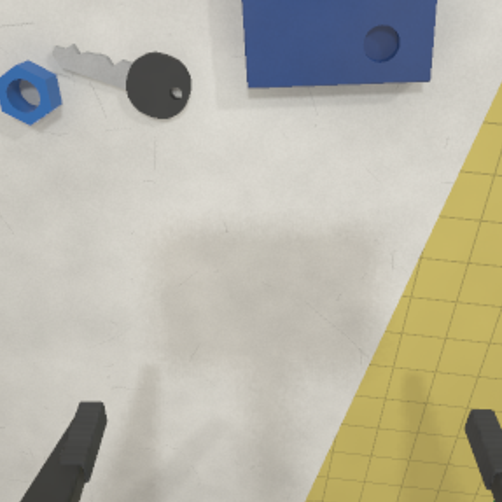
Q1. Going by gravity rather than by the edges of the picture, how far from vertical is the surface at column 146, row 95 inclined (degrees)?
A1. 90

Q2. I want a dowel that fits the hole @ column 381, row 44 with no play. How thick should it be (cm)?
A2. 1

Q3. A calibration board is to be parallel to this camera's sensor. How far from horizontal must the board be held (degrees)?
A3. 30

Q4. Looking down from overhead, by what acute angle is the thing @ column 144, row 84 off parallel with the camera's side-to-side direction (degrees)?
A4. 18

